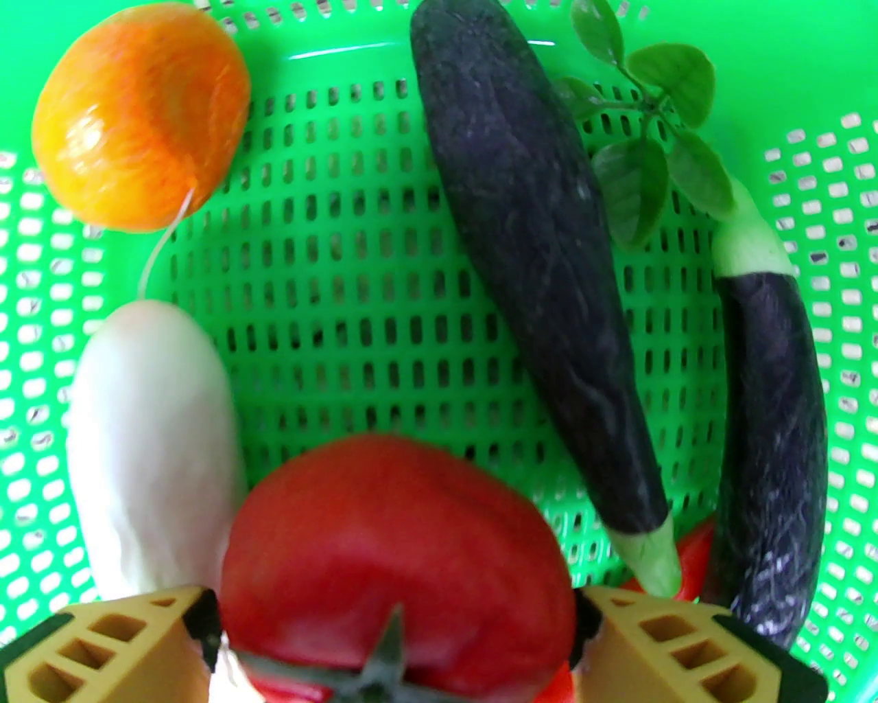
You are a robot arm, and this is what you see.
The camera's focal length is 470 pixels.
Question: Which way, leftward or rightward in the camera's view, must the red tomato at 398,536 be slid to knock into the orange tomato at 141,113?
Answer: Leftward

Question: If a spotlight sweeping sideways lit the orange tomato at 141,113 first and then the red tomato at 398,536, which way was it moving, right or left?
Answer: Right

